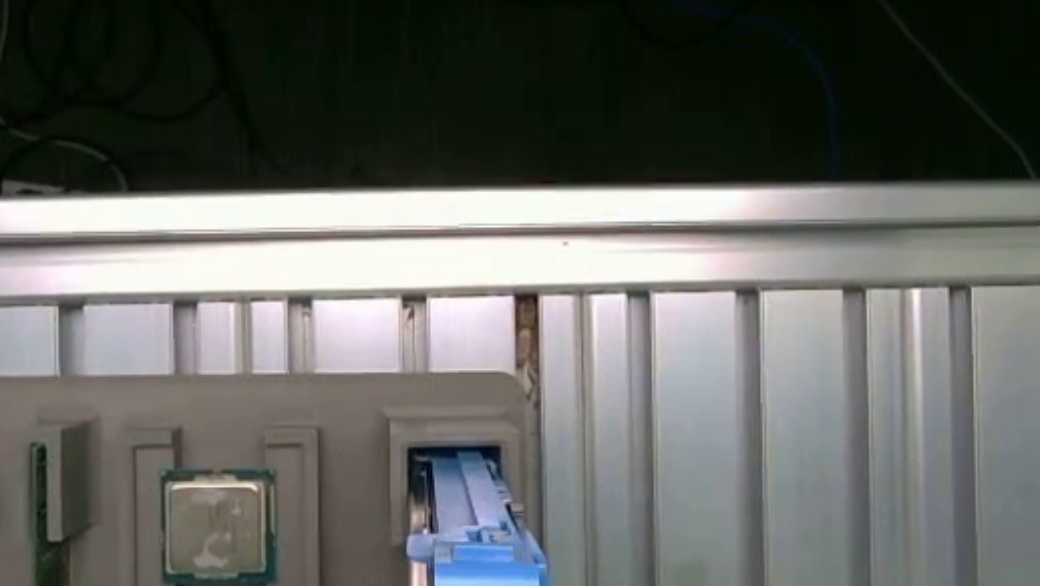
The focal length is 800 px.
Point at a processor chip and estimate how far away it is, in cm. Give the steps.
Pixel: (218, 516)
Opposite edges: (163, 528), (272, 528)
Span in the image = 272 - 163 = 109 px
True span ≈ 3.5 cm
Depth = focal length × true span / span in the image = 800 × 3.5 / 109 = 25.7 cm
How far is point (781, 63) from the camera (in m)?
1.137
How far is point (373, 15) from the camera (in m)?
1.108
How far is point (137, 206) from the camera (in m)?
0.276
